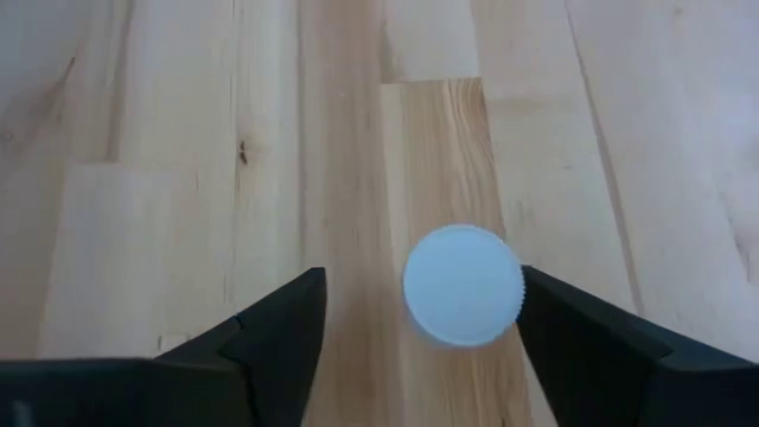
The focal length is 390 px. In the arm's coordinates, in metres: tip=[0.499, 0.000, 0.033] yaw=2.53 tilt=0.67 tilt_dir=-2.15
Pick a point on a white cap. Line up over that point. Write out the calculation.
White cap: at (463, 285)
Where the gripper would land: (419, 284)
Offset right in the picture ≈ 0.007 m
Offset up in the picture ≈ -0.005 m
Picture right, in the arm's axes = (cos(yaw), sin(yaw)) = (cos(2.53), sin(2.53)) = (-0.819, 0.574)
Picture up, in the arm's axes = (-sin(yaw), cos(yaw)) = (-0.574, -0.819)
Move = offset right × picture right + offset up × picture up = 0.007 × (-0.819, 0.574) + (-0.005) × (-0.574, -0.819) = (-0.003, 0.008) m
New position = tip + move = (0.499, 0.000) + (-0.003, 0.008) = (0.496, 0.008) m
Distance to move = √((-0.003)² + 0.008²) = 0.009 m
Lined up already (within 0.02 m)? 0.009 < 0.02, so yes
